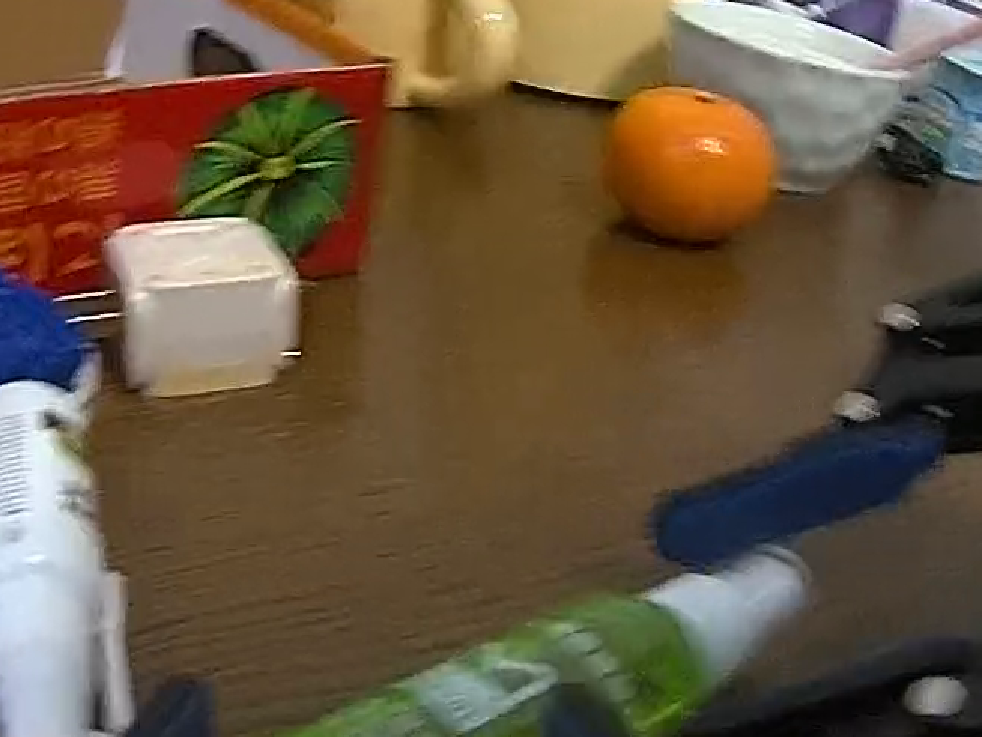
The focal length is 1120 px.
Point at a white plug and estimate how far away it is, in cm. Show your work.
Position in the image: (206, 304)
Edges: (120, 316), (299, 291)
Apparent size = sqrt((299 - 120)^2 + (316 - 291)^2) = 181 px
Real size: about 4.6 cm
Distance = focal length * real size / apparent size = 1120 * 4.6 / 181 = 28.5 cm
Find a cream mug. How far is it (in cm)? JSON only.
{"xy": [394, 3], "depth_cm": 48.4}
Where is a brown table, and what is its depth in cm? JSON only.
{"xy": [469, 394], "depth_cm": 30.7}
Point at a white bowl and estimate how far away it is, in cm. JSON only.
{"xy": [793, 86], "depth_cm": 44.4}
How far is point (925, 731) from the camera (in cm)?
15.6
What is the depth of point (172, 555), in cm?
23.9
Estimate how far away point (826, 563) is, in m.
0.26
